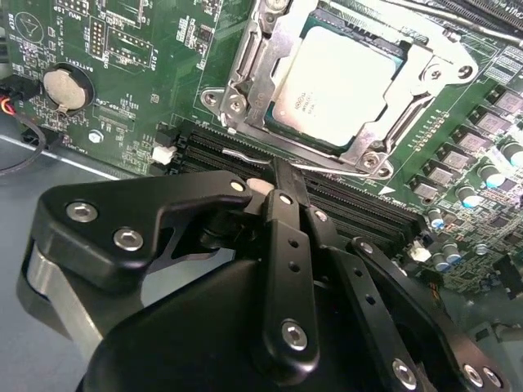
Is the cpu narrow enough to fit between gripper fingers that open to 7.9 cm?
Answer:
yes
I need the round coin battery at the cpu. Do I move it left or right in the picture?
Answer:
right
